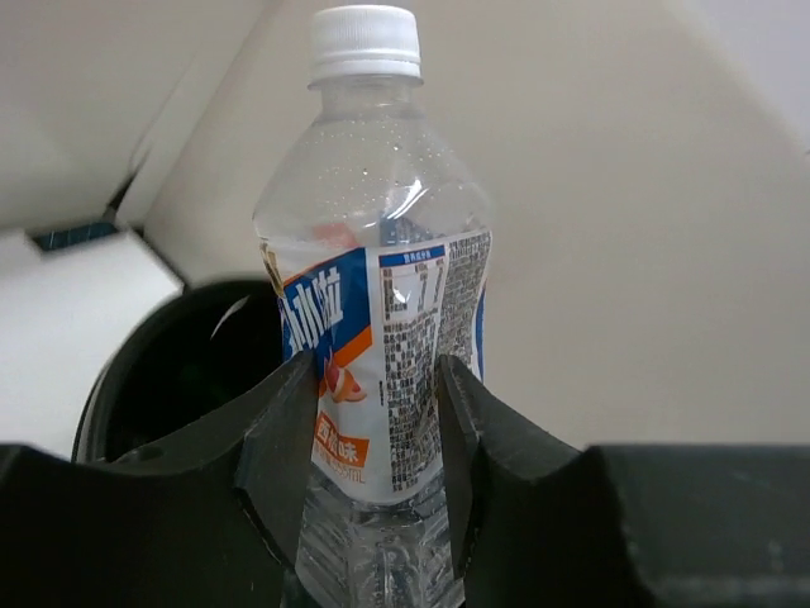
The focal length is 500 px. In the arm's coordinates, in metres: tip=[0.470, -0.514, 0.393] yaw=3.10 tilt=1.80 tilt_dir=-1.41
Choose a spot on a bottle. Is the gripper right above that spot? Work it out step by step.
Bottle: at (372, 221)
Spot straight below the gripper: (377, 364)
Error right in the picture ≈ -0.033 m
Error up in the picture ≈ -0.009 m, ignoring height (the point only appears above the landing spot because of the viewpoint)
Picture right, in the arm's axes = (cos(yaw), sin(yaw)) = (cos(3.10), sin(3.10)) = (-0.999, 0.042)
Picture up, in the arm's axes = (-sin(yaw), cos(yaw)) = (-0.042, -0.999)
Move = error right × picture right + error up × picture up = -0.033 × (-0.999, 0.042) + (-0.009) × (-0.042, -0.999) = (0.033, 0.008) m
Target = tip + move = (0.470, -0.514) + (0.033, 0.008) = (0.503, -0.506) m
Length of the move = √(0.033² + 0.008²) = 0.034 m
Lined up (within 0.02 m)? 0.034 ≥ 0.02, so no
